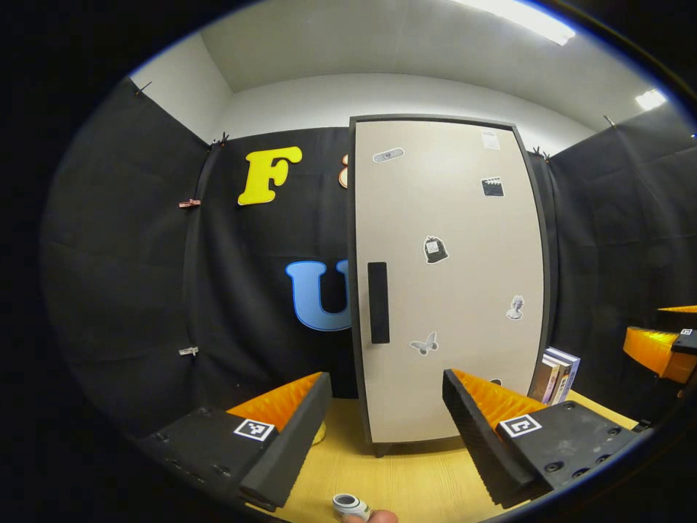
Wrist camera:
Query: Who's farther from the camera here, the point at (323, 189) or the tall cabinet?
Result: point at (323, 189)
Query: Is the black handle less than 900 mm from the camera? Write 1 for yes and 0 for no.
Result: 1
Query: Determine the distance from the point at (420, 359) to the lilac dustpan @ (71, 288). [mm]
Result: lilac dustpan not visible
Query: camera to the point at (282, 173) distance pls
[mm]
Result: 919
